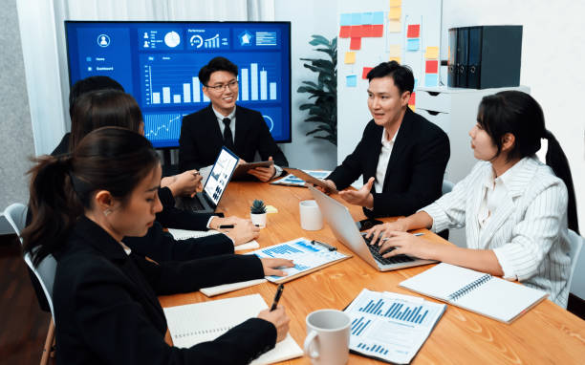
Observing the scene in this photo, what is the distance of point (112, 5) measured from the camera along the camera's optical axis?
3.89 m

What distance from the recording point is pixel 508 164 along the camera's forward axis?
1.74 metres

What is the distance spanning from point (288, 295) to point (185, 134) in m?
1.89

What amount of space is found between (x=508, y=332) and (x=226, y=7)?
3.56 metres

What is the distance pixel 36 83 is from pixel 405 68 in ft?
9.18

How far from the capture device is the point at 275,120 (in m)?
4.12

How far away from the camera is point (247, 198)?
94.2 inches

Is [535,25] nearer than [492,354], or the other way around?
[492,354]

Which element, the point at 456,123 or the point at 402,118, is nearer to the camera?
the point at 402,118

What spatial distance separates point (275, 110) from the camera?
13.5 ft

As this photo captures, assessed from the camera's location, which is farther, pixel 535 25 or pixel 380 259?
pixel 535 25

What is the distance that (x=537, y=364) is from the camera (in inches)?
41.6

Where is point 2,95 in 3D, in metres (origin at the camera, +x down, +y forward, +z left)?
(-0.64, 3.87, 2.14)

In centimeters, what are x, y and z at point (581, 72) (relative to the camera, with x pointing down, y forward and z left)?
(-58, 275, -151)

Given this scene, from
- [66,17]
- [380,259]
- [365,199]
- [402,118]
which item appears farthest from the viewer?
[66,17]

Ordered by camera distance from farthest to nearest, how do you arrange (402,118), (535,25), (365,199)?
1. (535,25)
2. (402,118)
3. (365,199)

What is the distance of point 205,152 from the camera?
3.09 meters

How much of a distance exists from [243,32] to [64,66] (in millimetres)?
1359

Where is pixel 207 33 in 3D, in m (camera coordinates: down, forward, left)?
(-1.09, 3.85, 0.62)

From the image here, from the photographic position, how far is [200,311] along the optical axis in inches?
50.4

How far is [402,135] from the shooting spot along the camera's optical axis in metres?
2.34

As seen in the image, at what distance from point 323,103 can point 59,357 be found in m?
3.57

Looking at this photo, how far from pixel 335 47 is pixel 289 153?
3.21ft
